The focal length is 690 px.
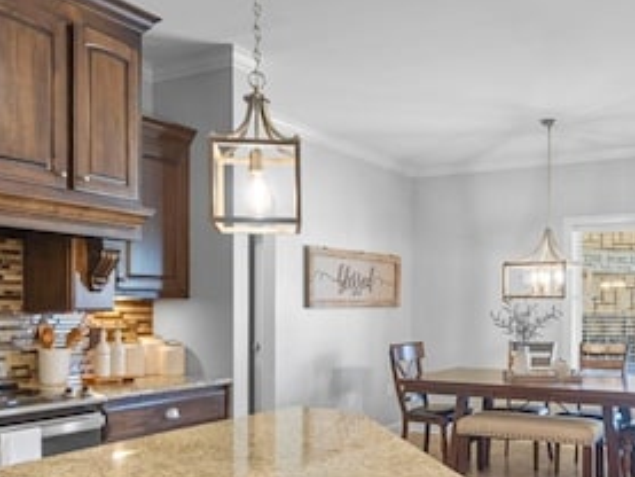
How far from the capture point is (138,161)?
374cm

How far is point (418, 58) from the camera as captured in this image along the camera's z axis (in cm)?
422

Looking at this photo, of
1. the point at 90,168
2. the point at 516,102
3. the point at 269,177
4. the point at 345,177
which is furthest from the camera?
the point at 345,177

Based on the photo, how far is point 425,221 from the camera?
7.39 meters

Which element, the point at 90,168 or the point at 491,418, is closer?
the point at 90,168

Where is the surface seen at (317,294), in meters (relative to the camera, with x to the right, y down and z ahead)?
(0.02, 0.49, 5.91)

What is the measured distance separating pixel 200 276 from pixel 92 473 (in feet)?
8.33

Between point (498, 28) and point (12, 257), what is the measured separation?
2773 millimetres

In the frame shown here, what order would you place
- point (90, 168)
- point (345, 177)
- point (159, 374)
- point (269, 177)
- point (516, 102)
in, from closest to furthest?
point (269, 177) < point (90, 168) < point (159, 374) < point (516, 102) < point (345, 177)

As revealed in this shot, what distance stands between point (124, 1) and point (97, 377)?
1.89 metres

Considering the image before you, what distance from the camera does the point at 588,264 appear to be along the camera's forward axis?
648 cm

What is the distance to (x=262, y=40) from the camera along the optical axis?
158 inches

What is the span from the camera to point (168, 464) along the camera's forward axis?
1771mm

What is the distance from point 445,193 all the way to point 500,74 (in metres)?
2.89

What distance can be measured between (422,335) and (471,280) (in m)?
0.79

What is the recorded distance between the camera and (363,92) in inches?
194

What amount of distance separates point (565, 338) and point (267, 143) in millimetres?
5110

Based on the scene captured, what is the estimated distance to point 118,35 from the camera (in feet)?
12.0

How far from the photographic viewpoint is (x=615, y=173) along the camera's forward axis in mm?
6311

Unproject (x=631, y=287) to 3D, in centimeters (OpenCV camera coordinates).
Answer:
(298, 46, 625)

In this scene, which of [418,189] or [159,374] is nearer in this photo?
[159,374]

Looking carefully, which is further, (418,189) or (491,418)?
(418,189)

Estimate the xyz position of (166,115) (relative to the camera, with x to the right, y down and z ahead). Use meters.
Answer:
(-0.90, -0.73, 4.52)
